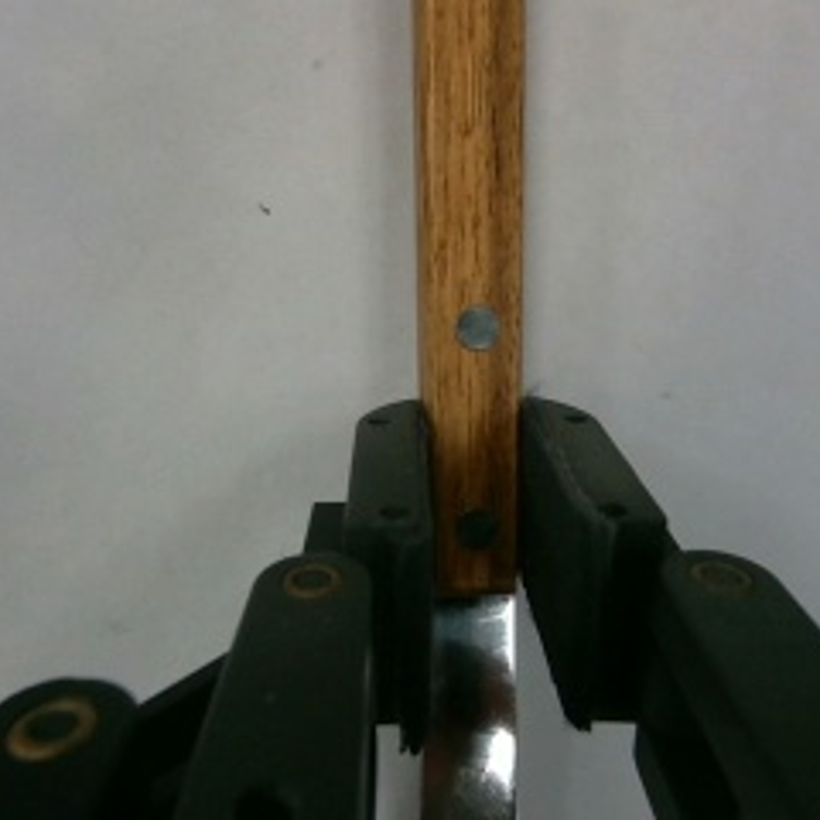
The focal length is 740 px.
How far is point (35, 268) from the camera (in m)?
0.112
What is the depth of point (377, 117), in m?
0.113
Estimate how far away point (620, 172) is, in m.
0.113
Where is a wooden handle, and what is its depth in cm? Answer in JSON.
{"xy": [476, 268], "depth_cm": 8.6}
